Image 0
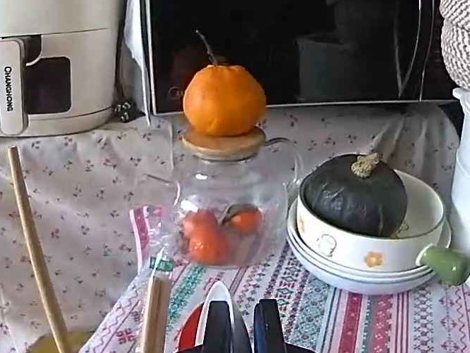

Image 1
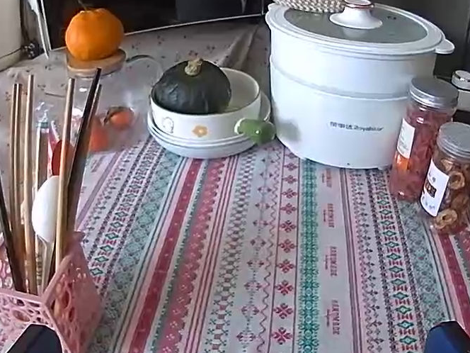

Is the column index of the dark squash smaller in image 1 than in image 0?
yes
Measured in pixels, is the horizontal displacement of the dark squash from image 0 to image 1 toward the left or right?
left
